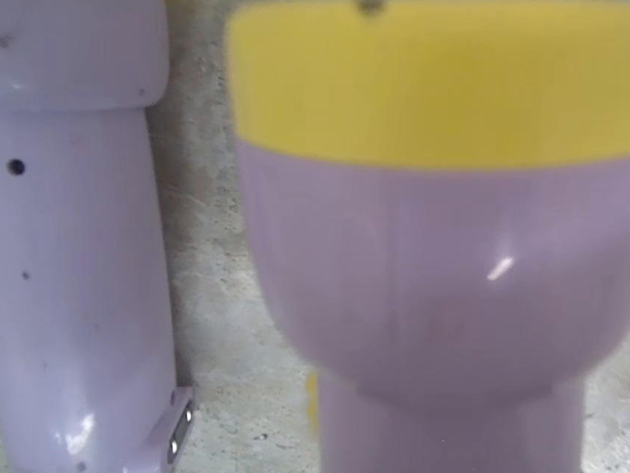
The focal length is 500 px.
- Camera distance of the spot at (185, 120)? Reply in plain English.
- The image puts the spot at (185, 120) at a depth of 14.3 cm.
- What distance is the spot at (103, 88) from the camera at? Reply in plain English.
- The spot at (103, 88) has a depth from the camera of 11.9 cm.
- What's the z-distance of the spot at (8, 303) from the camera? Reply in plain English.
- The distance between the lens and the spot at (8, 303) is 13.1 cm.
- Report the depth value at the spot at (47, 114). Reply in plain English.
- The camera is separated from the spot at (47, 114) by 12.0 cm.
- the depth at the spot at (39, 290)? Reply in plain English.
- Relative to the camera, the spot at (39, 290) sits at a depth of 12.9 cm.
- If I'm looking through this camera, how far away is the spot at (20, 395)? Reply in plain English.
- The depth of the spot at (20, 395) is 13.5 cm.
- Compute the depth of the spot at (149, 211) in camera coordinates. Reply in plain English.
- As far as I can tell, the spot at (149, 211) is 13.6 cm from the camera.
